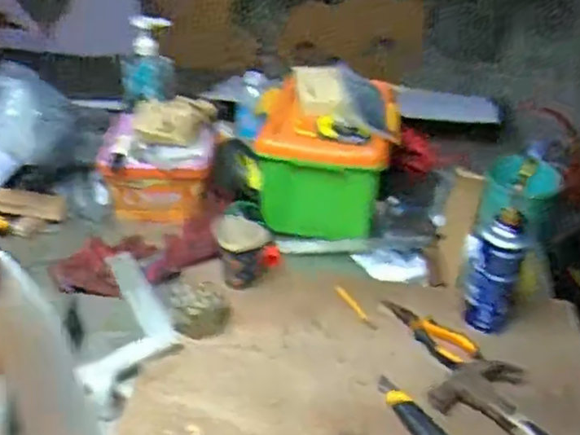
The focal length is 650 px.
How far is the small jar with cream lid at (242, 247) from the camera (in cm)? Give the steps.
Edge pixels: (240, 215), (240, 289)
Real size: about 11.5 cm
Apparent size = 289 - 215 = 74 px
Depth = focal length * real size / apparent size = 650 * 11.5 / 74 = 101.0 cm
